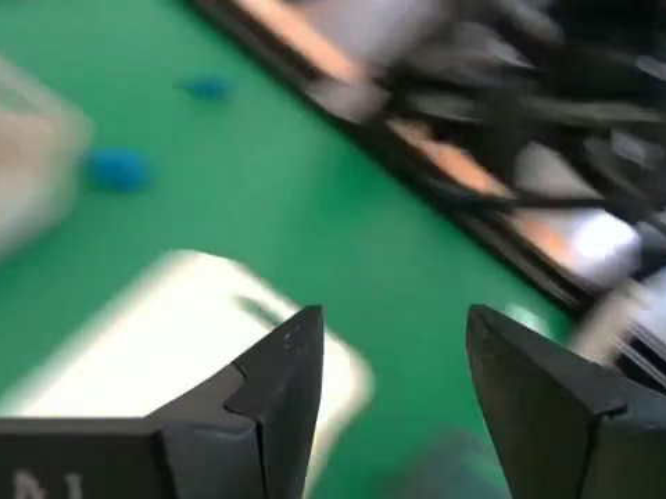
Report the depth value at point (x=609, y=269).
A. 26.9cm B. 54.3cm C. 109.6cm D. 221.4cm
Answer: B.
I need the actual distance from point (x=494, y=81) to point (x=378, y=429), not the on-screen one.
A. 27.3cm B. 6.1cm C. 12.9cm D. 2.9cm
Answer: A.
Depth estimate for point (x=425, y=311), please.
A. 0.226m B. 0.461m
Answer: B.
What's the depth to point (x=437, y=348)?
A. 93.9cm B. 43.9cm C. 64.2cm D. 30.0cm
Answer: B.
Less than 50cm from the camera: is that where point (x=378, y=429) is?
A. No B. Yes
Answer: B.
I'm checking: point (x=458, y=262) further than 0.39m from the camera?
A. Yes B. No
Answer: A.
